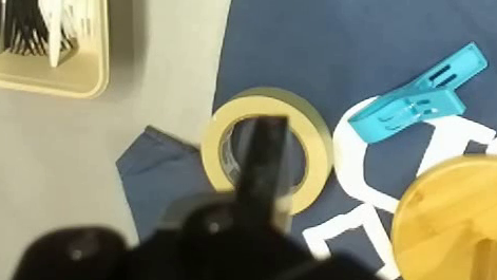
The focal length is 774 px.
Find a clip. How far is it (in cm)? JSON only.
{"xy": [416, 96], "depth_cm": 61.6}
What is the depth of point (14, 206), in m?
0.793
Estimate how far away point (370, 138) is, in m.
0.647
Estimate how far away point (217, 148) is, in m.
0.676
